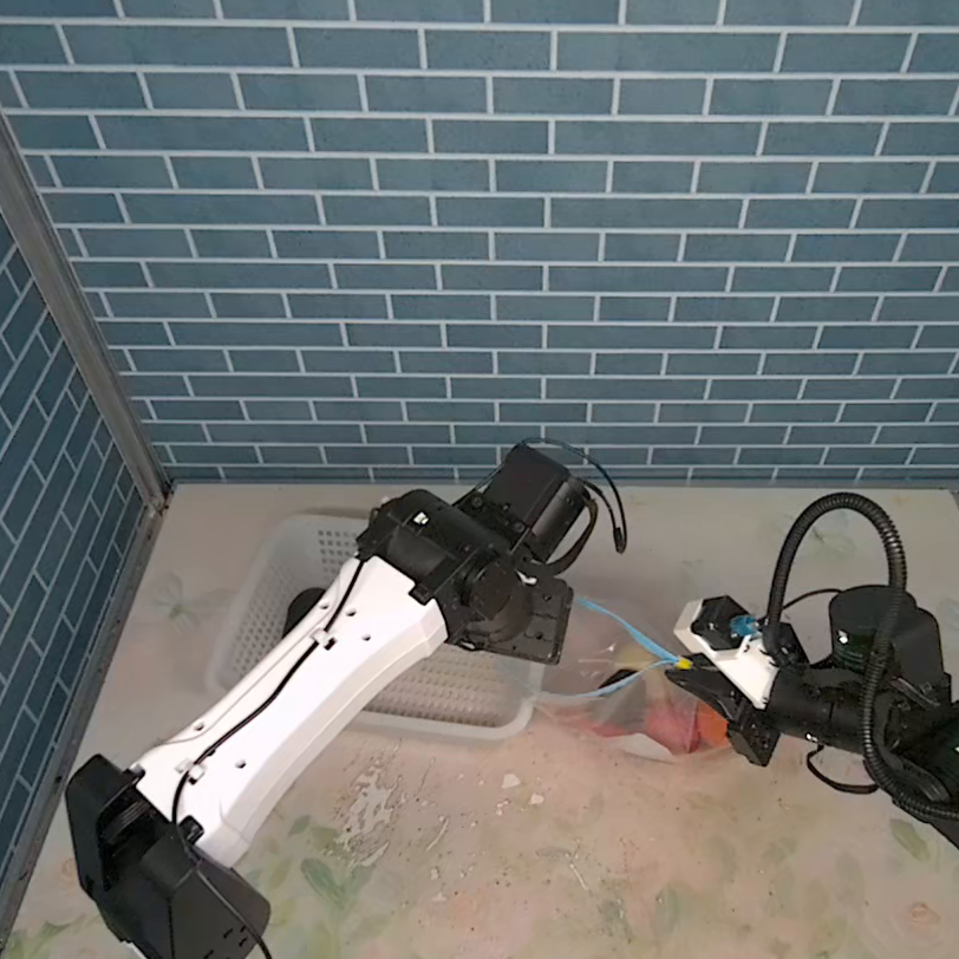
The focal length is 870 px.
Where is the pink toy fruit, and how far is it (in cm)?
(677, 721), 79.1 cm
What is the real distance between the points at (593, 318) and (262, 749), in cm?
75.1
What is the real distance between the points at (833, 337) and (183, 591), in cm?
88.3
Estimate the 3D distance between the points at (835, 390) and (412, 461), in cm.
58.5
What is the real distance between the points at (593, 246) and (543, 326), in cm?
12.1
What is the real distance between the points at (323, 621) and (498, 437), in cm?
75.1
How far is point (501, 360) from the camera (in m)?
1.110
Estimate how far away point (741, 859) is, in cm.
89.8
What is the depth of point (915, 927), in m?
0.862
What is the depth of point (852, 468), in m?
1.261
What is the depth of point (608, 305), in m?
1.044
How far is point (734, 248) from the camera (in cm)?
98.8
